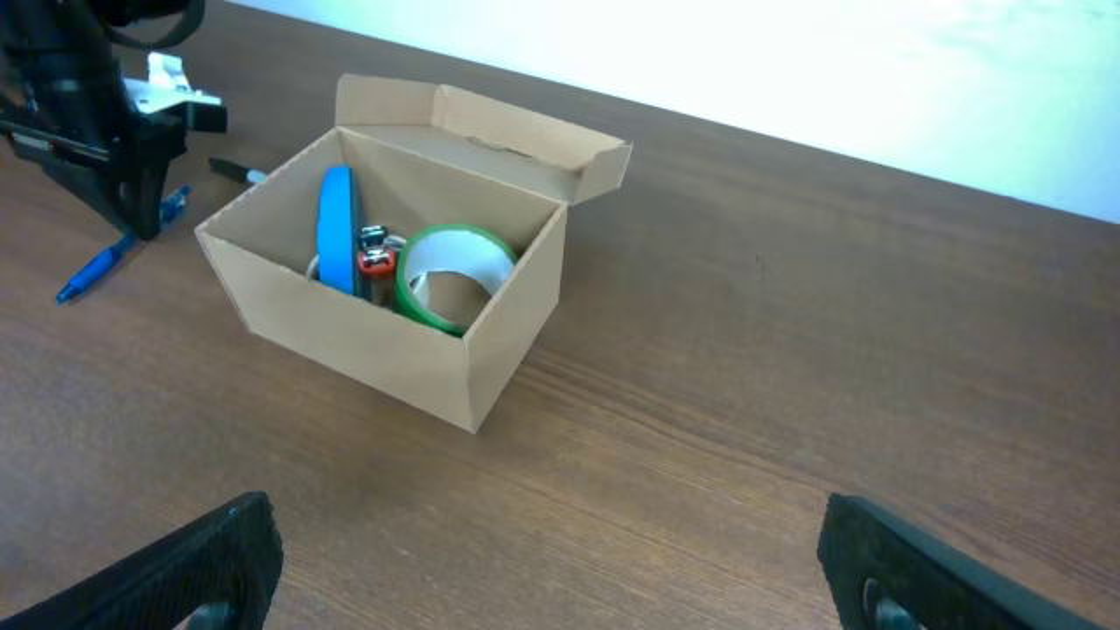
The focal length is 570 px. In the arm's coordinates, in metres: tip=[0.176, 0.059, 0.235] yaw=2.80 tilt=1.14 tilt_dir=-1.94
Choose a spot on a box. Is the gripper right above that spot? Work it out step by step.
Box: at (461, 158)
Going straight down, the gripper lands: below the picture
Error right in the picture ~ -0.065 m
Error up in the picture ~ 0.339 m
Picture right, in the arm's axes = (cos(yaw), sin(yaw)) = (cos(2.80), sin(2.80)) = (-0.942, 0.335)
Picture up, in the arm's axes = (-sin(yaw), cos(yaw)) = (-0.335, -0.942)
Move = error right * picture right + error up * picture up = -0.065 * (-0.942, 0.335) + 0.339 * (-0.335, -0.942) = (-0.052, -0.341) m
Target = tip + move = (0.176, 0.059) + (-0.052, -0.341) = (0.124, -0.282) m
Length of the move = sqrt((-0.052)**2 + (-0.341)**2) = 0.345 m
Lined up (within 0.02 m)? 0.345 >= 0.02, so no
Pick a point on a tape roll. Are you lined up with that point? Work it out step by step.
Tape roll: at (464, 251)
Going straight down, the gripper lands: below the picture
Error right in the picture ~ -0.056 m
Error up in the picture ~ 0.272 m
Picture right, in the arm's axes = (cos(yaw), sin(yaw)) = (cos(2.80), sin(2.80)) = (-0.942, 0.335)
Picture up, in the arm's axes = (-sin(yaw), cos(yaw)) = (-0.335, -0.942)
Move = error right * picture right + error up * picture up = -0.056 * (-0.942, 0.335) + 0.272 * (-0.335, -0.942) = (-0.038, -0.275) m
Target = tip + move = (0.176, 0.059) + (-0.038, -0.275) = (0.138, -0.216) m
Length of the move = sqrt((-0.038)**2 + (-0.275)**2) = 0.278 m
Lined up (within 0.02 m)? 0.278 >= 0.02, so no
